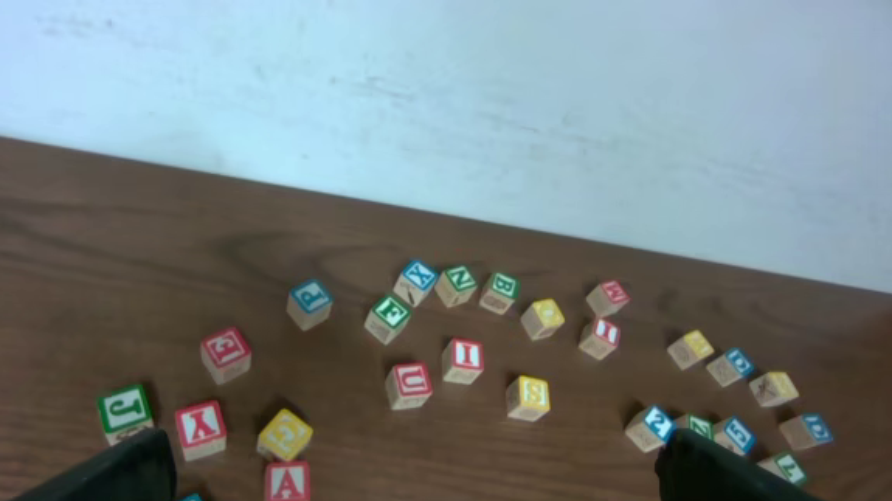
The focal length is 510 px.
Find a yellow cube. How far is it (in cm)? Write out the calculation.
Pixel: (283, 439)
Opposite edges: (268, 425), (299, 452)
Apparent size = sqrt((299 - 268)^2 + (452 - 425)^2) = 41 px
True size ≈ 3.1 cm
Distance = focal length * true size / apparent size = 510 * 3.1 / 41 = 38.6 cm
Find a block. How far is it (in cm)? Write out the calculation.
Pixel: (197, 419)
Opposite edges: (194, 407), (208, 454)
Apparent size = sqrt((208 - 194)^2 + (454 - 407)^2) = 49 px
True size ≈ 3.7 cm
Distance = focal length * true size / apparent size = 510 * 3.7 / 49 = 38.5 cm
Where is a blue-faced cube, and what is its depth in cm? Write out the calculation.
Pixel: (311, 301)
Opposite edges: (289, 315), (328, 293)
Apparent size = sqrt((328 - 289)^2 + (315 - 293)^2) = 45 px
True size ≈ 4.2 cm
Distance = focal length * true size / apparent size = 510 * 4.2 / 45 = 47.6 cm
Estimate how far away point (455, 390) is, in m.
0.482
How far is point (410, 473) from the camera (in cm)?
42.3
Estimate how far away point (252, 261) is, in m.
0.498
